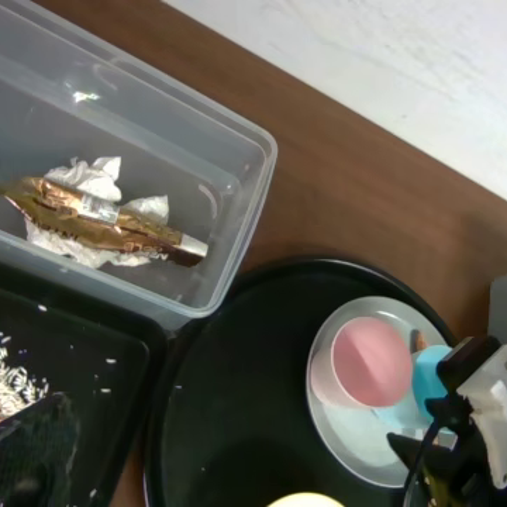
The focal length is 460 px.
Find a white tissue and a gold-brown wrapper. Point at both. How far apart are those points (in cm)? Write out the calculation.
White tissue: at (88, 178), depth ≈ 38.1 cm
Gold-brown wrapper: at (66, 211), depth ≈ 36.5 cm
Gap across the image ≈ 3.1 cm
Depth gap = 38.1 - 36.5 = 1.6 cm
Straight-line distance = √(gap across the image² + depth gap²) = √(3.1² + 1.6²) = 3.5 cm
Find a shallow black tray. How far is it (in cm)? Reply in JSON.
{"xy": [238, 452], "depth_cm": 40.6}
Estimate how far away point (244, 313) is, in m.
0.45
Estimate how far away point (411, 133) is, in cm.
64.0
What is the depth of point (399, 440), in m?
0.36
